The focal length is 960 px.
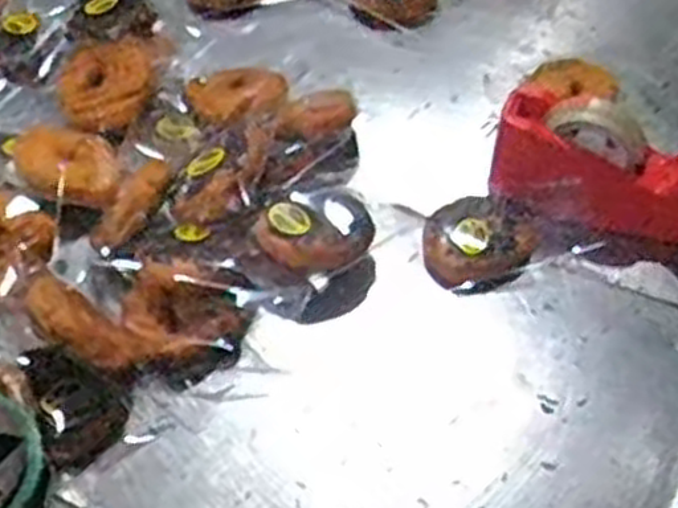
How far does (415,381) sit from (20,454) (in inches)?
15.30

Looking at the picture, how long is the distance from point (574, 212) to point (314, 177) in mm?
241

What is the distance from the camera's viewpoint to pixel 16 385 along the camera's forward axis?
774 mm

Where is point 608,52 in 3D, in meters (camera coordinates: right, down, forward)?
(0.303, -0.227, 1.072)

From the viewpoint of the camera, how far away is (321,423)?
2.626 feet

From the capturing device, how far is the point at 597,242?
869mm

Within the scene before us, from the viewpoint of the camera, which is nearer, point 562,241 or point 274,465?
point 274,465

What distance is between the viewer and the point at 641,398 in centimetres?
80.3

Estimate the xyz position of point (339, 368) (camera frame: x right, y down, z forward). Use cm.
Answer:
(0.1, 9.8, 82.7)

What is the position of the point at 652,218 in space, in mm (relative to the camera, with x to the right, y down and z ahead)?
(284, -32, 865)

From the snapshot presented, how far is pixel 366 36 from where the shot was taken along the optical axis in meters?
1.117

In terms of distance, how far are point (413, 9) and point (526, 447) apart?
54.7 centimetres

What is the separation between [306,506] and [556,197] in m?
0.357

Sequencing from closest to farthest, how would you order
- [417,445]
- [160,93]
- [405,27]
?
[417,445] < [160,93] < [405,27]

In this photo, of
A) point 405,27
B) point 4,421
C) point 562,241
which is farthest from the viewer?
point 405,27

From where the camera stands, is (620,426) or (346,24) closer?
(620,426)

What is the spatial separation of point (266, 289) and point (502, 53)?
16.89 inches

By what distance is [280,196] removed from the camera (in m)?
0.848

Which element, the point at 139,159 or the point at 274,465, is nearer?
the point at 274,465

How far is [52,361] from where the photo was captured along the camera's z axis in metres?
0.793

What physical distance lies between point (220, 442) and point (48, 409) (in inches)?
5.53

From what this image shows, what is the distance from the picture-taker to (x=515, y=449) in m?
0.771

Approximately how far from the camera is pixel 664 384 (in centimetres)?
81.0
